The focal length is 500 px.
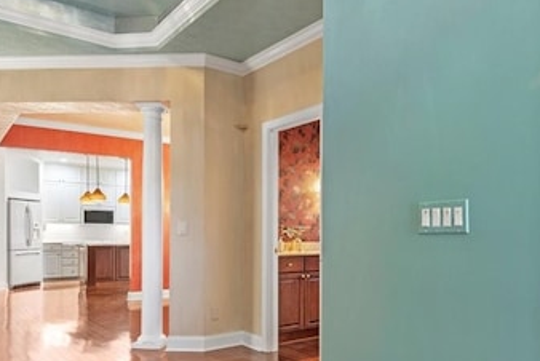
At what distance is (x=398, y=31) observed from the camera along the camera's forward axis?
2.07m

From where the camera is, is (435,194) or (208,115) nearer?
(435,194)

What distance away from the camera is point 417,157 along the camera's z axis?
1916 millimetres

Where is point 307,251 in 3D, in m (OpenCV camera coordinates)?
(0.44, 0.81, 5.56)

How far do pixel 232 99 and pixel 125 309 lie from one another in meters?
4.09

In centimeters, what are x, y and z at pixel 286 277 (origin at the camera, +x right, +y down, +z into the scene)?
(19, 101, 508)

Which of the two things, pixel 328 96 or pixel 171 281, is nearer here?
pixel 328 96

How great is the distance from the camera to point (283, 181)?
5.99 meters

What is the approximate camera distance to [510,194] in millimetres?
1539

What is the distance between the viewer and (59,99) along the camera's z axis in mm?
5320

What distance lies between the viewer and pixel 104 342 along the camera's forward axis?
534 cm

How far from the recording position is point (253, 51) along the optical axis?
4.96 meters

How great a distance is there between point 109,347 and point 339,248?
12.1 ft

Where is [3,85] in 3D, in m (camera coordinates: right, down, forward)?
(-2.60, -0.90, 5.37)

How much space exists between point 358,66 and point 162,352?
145 inches

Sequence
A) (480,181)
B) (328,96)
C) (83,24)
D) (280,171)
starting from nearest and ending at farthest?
(480,181)
(328,96)
(83,24)
(280,171)

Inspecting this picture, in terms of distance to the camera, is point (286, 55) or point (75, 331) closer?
point (286, 55)

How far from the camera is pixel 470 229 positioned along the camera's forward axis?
1651mm

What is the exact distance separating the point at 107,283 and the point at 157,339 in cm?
657

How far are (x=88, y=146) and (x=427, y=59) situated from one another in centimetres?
823

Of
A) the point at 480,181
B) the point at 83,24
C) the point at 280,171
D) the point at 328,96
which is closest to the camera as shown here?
the point at 480,181

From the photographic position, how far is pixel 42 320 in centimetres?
683

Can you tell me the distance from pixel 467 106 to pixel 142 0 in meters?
3.43
